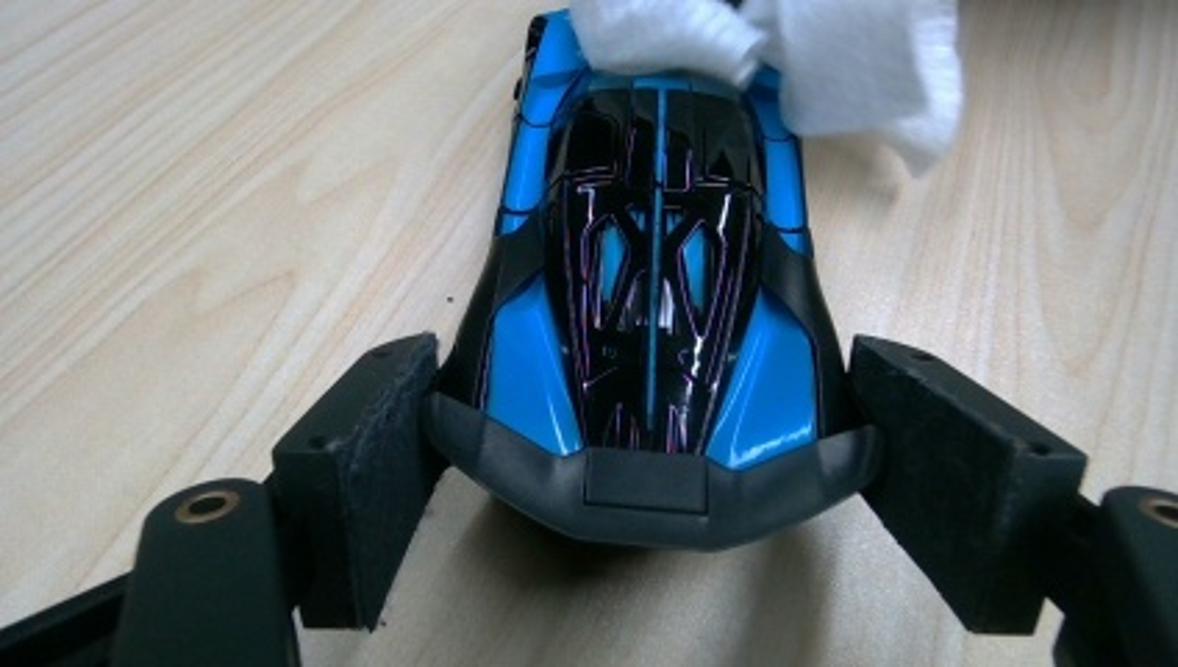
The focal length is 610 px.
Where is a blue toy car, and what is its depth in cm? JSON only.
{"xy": [640, 407], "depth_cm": 8.1}
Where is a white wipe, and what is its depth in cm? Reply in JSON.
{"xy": [865, 59], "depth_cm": 11.2}
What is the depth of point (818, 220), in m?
0.149
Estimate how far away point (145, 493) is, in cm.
11.8
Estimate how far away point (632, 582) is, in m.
0.109
